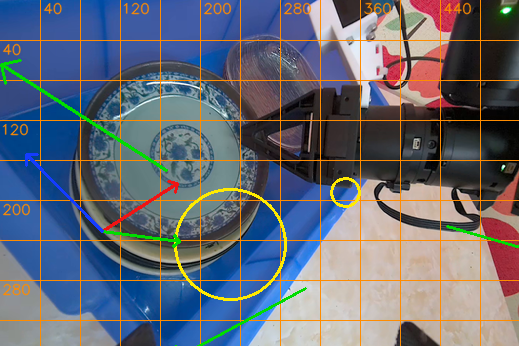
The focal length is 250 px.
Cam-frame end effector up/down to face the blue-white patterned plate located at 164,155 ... Up
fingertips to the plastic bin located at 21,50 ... 22.3cm
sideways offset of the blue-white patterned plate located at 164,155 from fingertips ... 9.5cm to the left
